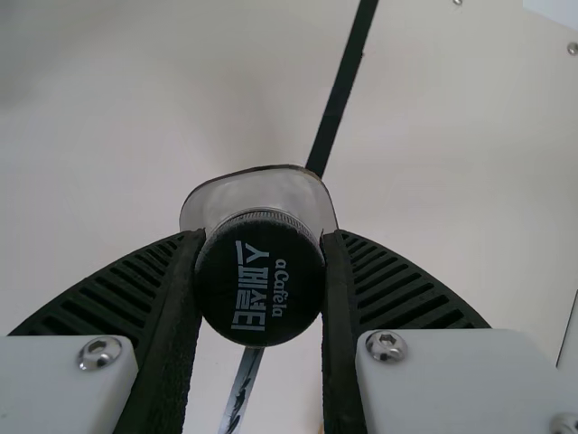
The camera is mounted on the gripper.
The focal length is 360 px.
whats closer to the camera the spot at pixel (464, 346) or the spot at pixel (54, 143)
the spot at pixel (464, 346)
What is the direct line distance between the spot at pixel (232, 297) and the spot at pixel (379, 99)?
31.0 cm
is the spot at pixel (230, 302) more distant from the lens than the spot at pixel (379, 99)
no
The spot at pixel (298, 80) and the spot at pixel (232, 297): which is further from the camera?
the spot at pixel (298, 80)
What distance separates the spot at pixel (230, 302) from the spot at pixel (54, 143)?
30.6 cm
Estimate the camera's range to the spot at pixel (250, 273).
9.9 cm
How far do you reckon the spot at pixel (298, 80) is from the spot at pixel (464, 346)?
32.4 cm
